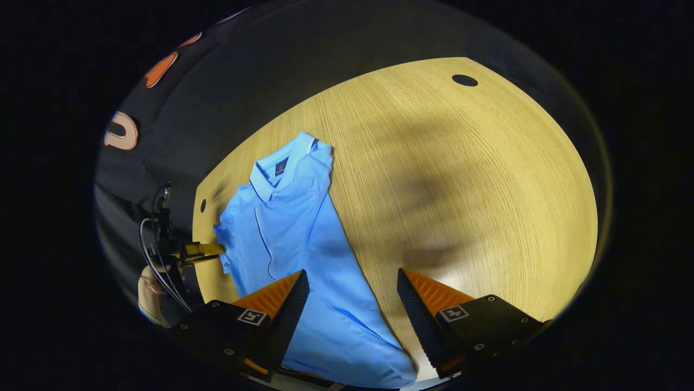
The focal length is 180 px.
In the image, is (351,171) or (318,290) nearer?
(318,290)

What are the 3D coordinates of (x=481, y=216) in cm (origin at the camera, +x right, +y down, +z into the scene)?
(15.6, 2.2, 15.8)

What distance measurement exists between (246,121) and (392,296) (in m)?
0.548

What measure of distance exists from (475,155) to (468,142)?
0.085 feet

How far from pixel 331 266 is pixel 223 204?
398 millimetres

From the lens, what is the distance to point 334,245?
0.221 meters

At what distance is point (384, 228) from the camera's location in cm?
20.5

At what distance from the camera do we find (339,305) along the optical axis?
18.8cm

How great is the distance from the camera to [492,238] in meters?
0.145

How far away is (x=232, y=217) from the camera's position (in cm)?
35.0

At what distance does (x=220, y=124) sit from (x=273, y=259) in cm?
42.8

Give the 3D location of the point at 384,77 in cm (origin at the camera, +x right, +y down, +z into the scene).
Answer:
(8.1, -30.7, 28.9)

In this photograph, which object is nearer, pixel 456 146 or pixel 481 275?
pixel 481 275

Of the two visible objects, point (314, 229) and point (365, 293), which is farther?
point (314, 229)

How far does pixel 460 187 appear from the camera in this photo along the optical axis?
0.587 feet

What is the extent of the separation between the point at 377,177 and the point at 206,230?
579 millimetres

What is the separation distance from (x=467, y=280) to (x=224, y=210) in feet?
1.792

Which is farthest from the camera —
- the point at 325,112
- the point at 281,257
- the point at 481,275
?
the point at 325,112

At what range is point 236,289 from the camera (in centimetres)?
29.3

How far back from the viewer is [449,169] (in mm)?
190

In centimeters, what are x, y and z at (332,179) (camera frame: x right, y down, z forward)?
(-2.3, -3.5, 25.9)

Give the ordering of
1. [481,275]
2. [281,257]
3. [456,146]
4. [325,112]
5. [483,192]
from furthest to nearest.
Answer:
[325,112] → [281,257] → [456,146] → [483,192] → [481,275]

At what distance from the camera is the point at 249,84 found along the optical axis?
257 millimetres
